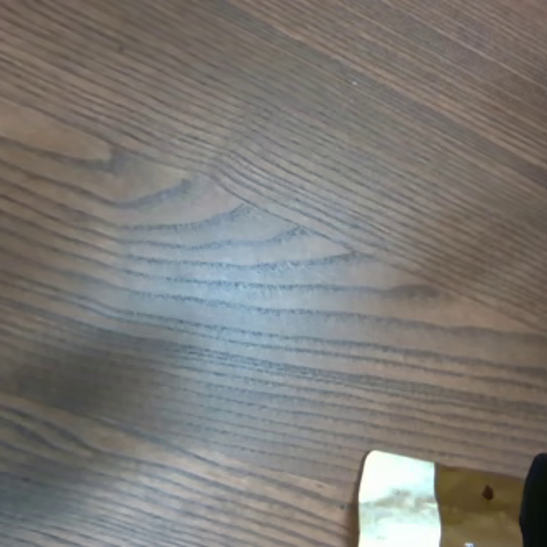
<question>Find the gripper displacement, left-right and up-down in the camera view, that aligns it with the packet. A rough figure will do.</question>
<answer>right by 108mm and down by 159mm</answer>
<question>From the tips of the fingers, how far forward along the approach axis is the packet? A rough figure will do.</question>
<answer>about 122mm</answer>
